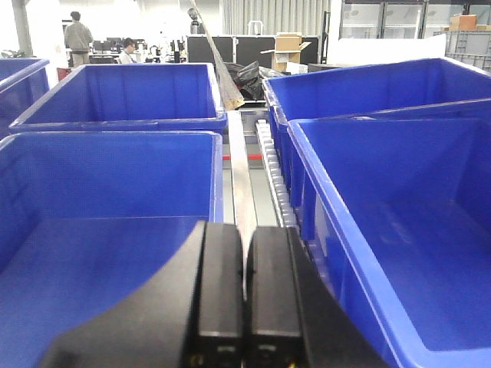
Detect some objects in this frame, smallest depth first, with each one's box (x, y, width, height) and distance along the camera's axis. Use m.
- blue plastic bin: [0, 132, 222, 236], 0.655 m
- blue plastic bin: [288, 118, 203, 250], 0.684 m
- blue plastic bin: [0, 58, 49, 81], 0.933 m
- blue plastic bin: [264, 58, 227, 131], 0.990 m
- blue plastic bin: [10, 64, 216, 69], 1.067 m

